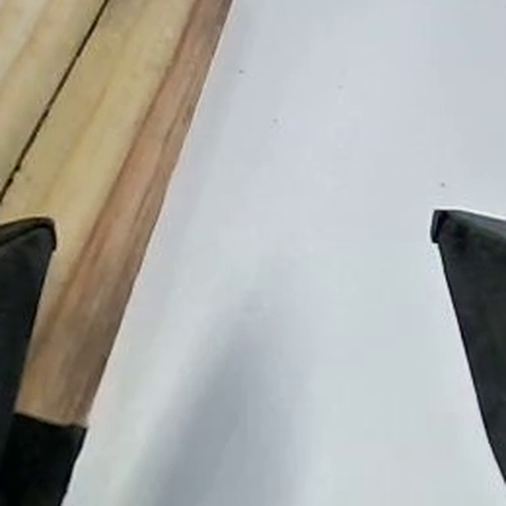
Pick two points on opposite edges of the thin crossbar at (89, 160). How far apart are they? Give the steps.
Actual span ≈ 2.7 cm
Edge pixels: (35, 141), (165, 187)
Span in pixels = sqrt((165 - 35)^2 + (187 - 141)^2) = 138 px
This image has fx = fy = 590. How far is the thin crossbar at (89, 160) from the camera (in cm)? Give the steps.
Distance from the camera = focal length * actual span / span in pixels = 590 * 2.7 / 138 = 11.5 cm
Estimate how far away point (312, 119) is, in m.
0.169
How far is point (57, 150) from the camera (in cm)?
11.5
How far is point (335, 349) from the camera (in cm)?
13.9
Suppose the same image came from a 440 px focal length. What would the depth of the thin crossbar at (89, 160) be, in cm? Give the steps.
Distance from the camera = focal length * actual span / span in pixels = 440 * 2.7 / 138 = 8.6 cm
